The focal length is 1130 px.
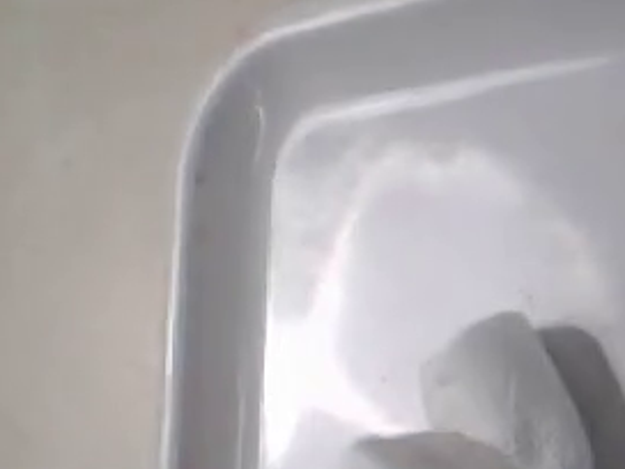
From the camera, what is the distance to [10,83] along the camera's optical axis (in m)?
0.298

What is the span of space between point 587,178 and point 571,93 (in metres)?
0.014

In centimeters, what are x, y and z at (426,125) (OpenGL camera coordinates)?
(2.0, 1.9, -19.8)

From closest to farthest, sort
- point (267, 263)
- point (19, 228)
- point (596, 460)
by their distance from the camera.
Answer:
point (596, 460) < point (267, 263) < point (19, 228)

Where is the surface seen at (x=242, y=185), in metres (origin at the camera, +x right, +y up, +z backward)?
(-0.014, 0.010, -0.224)

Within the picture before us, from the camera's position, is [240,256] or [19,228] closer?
[240,256]

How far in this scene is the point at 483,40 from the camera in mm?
188

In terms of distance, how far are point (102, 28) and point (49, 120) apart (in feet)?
0.087

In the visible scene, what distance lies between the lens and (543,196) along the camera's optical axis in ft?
0.586

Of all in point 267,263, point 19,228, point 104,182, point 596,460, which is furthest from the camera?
point 19,228

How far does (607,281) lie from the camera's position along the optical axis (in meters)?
0.168

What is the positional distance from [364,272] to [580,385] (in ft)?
0.161

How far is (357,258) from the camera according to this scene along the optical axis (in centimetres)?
20.4

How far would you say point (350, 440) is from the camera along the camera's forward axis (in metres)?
0.198

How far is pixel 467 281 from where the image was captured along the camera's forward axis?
0.186 m

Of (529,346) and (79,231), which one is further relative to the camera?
(79,231)

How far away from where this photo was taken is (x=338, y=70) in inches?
8.26

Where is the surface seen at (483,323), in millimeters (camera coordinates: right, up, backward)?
(27, -14, -178)

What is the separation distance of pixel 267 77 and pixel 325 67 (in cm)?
1.3

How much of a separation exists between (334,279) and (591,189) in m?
0.054

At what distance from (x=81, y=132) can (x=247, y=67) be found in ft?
0.223

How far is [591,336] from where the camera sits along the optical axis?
0.169 metres

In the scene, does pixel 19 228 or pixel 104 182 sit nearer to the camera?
pixel 104 182
